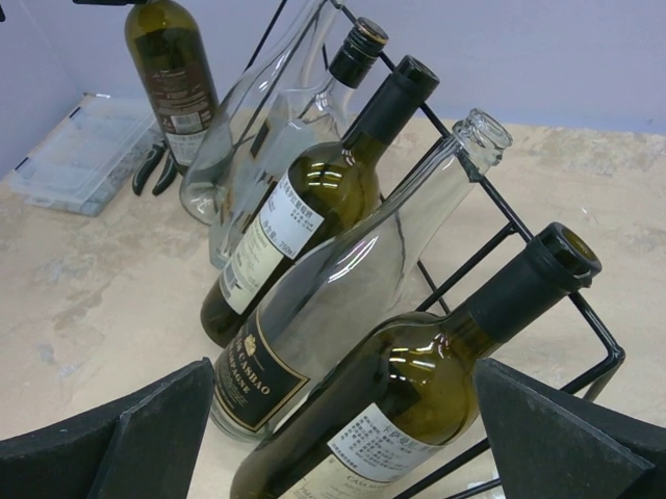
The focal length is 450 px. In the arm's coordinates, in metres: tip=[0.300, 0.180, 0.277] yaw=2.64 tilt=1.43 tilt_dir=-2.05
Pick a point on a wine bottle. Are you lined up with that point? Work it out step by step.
Wine bottle: pixel (389, 408)
Where the gripper would land if it went straight down: (380, 464)
Gap right in the image ≈ 0.009 m
Gap up in the image ≈ 0.020 m
Image right, in the arm's axes = (cos(yaw), sin(yaw)) = (cos(2.64), sin(2.64)) = (-0.877, 0.481)
Image up, in the arm's axes = (-sin(yaw), cos(yaw)) = (-0.481, -0.877)
Move = gap right × image right + gap up × image up = 0.009 × (-0.877, 0.481) + 0.020 × (-0.481, -0.877) = (-0.018, -0.013) m
New position = tip + move = (0.300, 0.180) + (-0.018, -0.013) = (0.282, 0.167) m
Length of the move = √((-0.018)² + (-0.013)²) = 0.022 m
Lined up (within 0.02 m)? 0.022 ≥ 0.02, so no
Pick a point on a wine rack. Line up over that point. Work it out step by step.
Wine rack: pixel (591, 379)
Where the gripper would land if it went straight down: (380, 464)
Gap right in the image ≈ 0.099 m
Gap up in the image ≈ 0.017 m
Image right, in the arm's axes = (cos(yaw), sin(yaw)) = (cos(2.64), sin(2.64)) = (-0.877, 0.481)
Image up, in the arm's axes = (-sin(yaw), cos(yaw)) = (-0.481, -0.877)
Move = gap right × image right + gap up × image up = 0.099 × (-0.877, 0.481) + 0.017 × (-0.481, -0.877) = (-0.095, 0.033) m
New position = tip + move = (0.300, 0.180) + (-0.095, 0.033) = (0.205, 0.213) m
Length of the move = √((-0.095)² + 0.033²) = 0.101 m
Lined up already (within 0.02 m)? 0.101 ≥ 0.02, so no
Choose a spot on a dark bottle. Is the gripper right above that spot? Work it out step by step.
Dark bottle: pixel (162, 35)
Where the gripper would land if it went straight down: (380, 464)
Gap right in the image ≈ -0.171 m
Gap up in the image ≈ 0.351 m
Image right, in the arm's axes = (cos(yaw), sin(yaw)) = (cos(2.64), sin(2.64)) = (-0.877, 0.481)
Image up, in the arm's axes = (-sin(yaw), cos(yaw)) = (-0.481, -0.877)
Move = gap right × image right + gap up × image up = -0.171 × (-0.877, 0.481) + 0.351 × (-0.481, -0.877) = (-0.019, -0.390) m
New position = tip + move = (0.300, 0.180) + (-0.019, -0.390) = (0.281, -0.210) m
Length of the move = √((-0.019)² + (-0.390)²) = 0.390 m
Lined up (within 0.02 m)? 0.390 ≥ 0.02, so no
